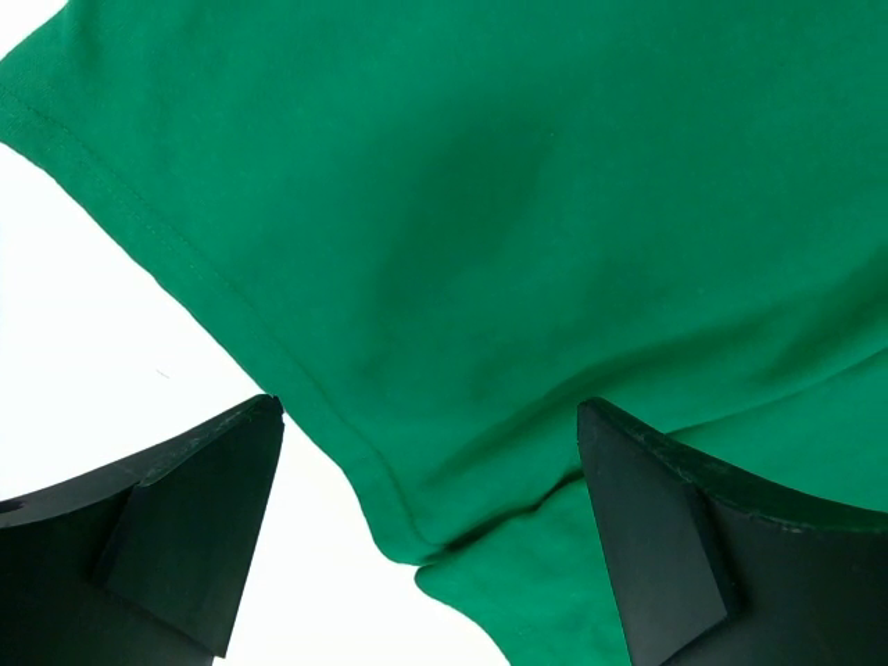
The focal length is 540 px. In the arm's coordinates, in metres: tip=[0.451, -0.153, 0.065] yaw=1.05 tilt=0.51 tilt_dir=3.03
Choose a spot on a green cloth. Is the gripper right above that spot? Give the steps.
Green cloth: at (454, 221)
Spot straight below the gripper: (462, 330)
Offset right in the image: about -0.003 m
Offset up in the image: about 0.039 m
Image right, in the arm's axes = (cos(yaw), sin(yaw)) = (cos(1.05), sin(1.05)) = (0.498, 0.867)
Image up, in the arm's axes = (-sin(yaw), cos(yaw)) = (-0.867, 0.498)
Move = offset right * image right + offset up * image up = -0.003 * (0.498, 0.867) + 0.039 * (-0.867, 0.498) = (-0.035, 0.017) m
New position = tip + move = (0.451, -0.153) + (-0.035, 0.017) = (0.416, -0.136) m
Distance to move = sqrt((-0.035)^2 + 0.017^2) = 0.039 m
Lined up (within 0.02 m)? 0.039 >= 0.02, so no
